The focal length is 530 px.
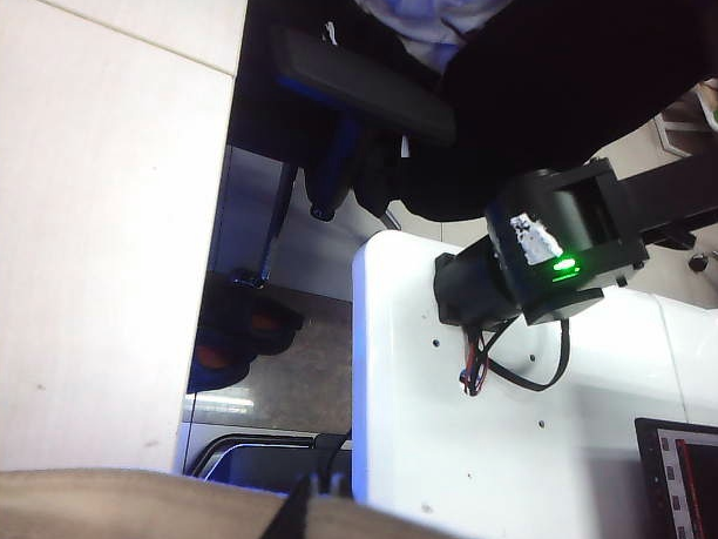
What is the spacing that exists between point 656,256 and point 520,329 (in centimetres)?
187.3

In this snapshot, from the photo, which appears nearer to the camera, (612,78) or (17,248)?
(17,248)

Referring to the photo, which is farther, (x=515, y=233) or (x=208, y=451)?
(x=208, y=451)

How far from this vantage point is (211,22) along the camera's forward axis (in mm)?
383

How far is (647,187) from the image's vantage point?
0.295 meters

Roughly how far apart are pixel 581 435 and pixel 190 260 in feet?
1.056

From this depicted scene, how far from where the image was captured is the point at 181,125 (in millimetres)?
342

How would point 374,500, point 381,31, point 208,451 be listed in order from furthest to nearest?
point 208,451, point 381,31, point 374,500

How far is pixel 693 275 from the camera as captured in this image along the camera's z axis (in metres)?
2.087

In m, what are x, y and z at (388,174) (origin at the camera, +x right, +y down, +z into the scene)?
(0.049, -0.155, 0.865)

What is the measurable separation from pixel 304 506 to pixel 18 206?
10.31 inches

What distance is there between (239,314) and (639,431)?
0.714 metres

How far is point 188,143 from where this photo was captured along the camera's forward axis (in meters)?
0.339

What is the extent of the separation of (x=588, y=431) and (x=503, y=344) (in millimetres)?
100

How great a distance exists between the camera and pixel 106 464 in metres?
0.255

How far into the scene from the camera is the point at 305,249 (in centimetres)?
115.5

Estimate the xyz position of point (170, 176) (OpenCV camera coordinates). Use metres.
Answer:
(-0.113, -0.056, 0.325)

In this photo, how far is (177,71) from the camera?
0.354 metres

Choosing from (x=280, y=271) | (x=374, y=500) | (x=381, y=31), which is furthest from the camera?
(x=280, y=271)

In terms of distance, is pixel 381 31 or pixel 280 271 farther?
pixel 280 271

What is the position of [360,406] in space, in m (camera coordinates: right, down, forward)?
(0.001, 0.089, 0.346)

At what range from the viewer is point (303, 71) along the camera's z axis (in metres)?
0.590

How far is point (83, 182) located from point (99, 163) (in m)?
0.015
